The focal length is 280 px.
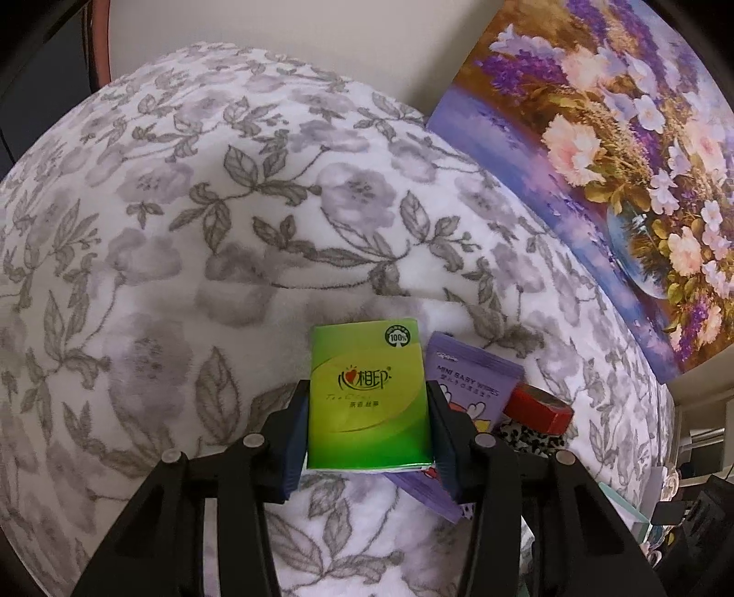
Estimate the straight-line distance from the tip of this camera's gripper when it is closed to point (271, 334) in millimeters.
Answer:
61

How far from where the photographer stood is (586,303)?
253 mm

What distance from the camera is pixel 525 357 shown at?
0.645 ft

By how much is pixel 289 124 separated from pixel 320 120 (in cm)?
3.3

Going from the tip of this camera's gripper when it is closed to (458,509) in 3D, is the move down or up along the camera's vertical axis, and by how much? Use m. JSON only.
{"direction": "down", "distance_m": 0.068}

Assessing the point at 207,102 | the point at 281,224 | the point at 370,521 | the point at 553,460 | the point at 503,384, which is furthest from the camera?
the point at 207,102

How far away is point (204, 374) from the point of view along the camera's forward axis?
0.132 m

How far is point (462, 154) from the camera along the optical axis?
271 mm

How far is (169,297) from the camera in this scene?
0.138m

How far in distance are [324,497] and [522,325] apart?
0.190 meters

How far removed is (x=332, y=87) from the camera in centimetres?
25.9

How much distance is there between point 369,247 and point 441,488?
0.511 feet

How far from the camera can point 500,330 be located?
7.29 inches

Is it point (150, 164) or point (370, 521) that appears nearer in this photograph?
point (370, 521)

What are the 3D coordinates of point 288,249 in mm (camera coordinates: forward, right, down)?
(171, -49, -42)

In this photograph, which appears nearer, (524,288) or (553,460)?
(553,460)

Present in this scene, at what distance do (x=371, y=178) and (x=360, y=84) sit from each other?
20.0 centimetres

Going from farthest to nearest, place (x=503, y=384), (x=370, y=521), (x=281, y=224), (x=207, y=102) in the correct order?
(x=207, y=102) → (x=281, y=224) → (x=503, y=384) → (x=370, y=521)

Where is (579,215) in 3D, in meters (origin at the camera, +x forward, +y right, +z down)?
(0.244, 0.249, -0.117)

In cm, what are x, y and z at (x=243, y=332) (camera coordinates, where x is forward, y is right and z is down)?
(14.6, -6.8, 0.9)

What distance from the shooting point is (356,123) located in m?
0.239

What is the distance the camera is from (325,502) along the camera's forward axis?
12.8cm

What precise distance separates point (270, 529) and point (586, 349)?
0.315 m

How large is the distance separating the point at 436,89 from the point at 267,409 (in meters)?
0.397

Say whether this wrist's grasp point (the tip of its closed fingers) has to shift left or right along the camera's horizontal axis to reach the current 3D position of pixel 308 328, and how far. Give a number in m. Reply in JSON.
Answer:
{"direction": "left", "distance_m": 0.032}

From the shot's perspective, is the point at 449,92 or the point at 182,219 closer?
the point at 182,219

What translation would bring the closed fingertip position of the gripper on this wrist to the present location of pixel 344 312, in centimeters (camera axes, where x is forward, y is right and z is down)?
(3.3, -1.2, -3.7)
